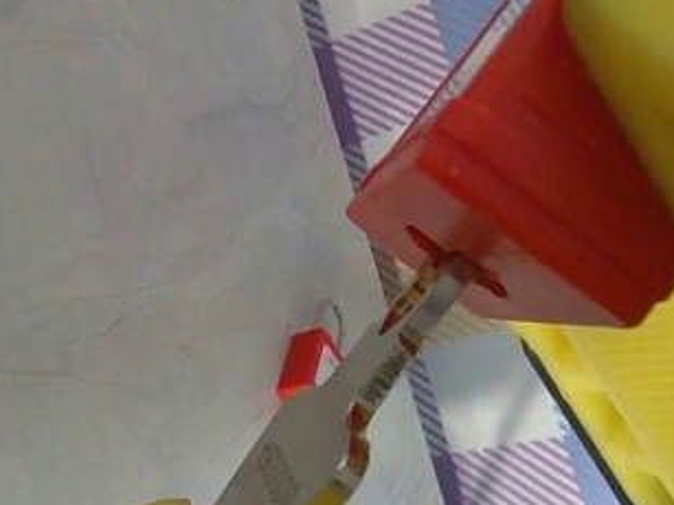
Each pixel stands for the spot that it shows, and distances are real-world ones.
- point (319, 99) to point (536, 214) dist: 57.9cm
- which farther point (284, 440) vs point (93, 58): point (93, 58)
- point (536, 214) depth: 6.3cm
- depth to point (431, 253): 8.0cm
